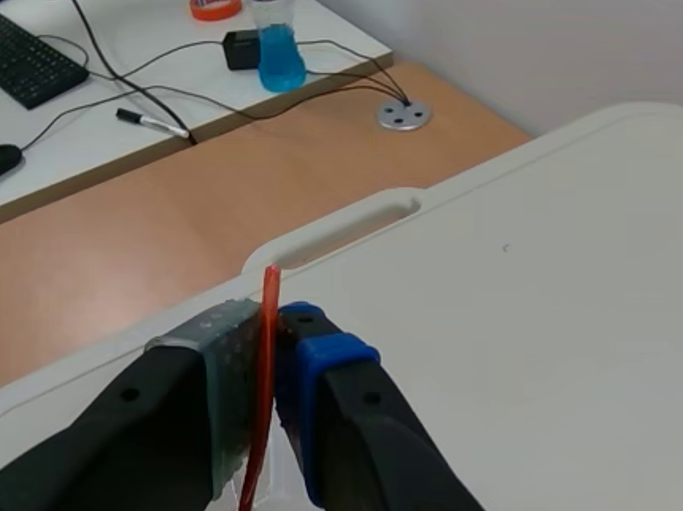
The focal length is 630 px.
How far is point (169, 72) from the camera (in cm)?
96.0
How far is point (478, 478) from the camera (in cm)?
28.3
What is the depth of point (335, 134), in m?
0.832
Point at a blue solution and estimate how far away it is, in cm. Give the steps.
Position in the image: (283, 70)
Opposite edges: (282, 24), (282, 91)
Size in pixels = 91 − 24 = 67 px
Real size ≈ 8.9 cm
Distance = focal length × real size ÷ size in pixels = 630 × 8.9 ÷ 67 = 83.7 cm
